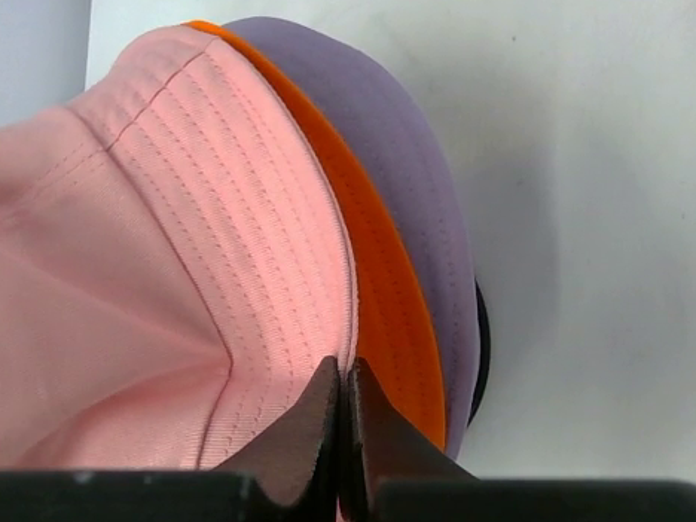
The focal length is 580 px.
Query: Estimate depth: the point at (643, 287). (in centimetres)
Result: I'd say 24.5 cm.
Query: Range to the point at (443, 12) in centimetres?
Result: It's about 34.3 cm away.
Query: Given the point at (27, 362) and the point at (458, 39), return the one closer to the camera.
Result: The point at (27, 362) is nearer the lens.
Query: distance from camera to the point at (668, 104) in centimetres?
Result: I'd say 24.7 cm.
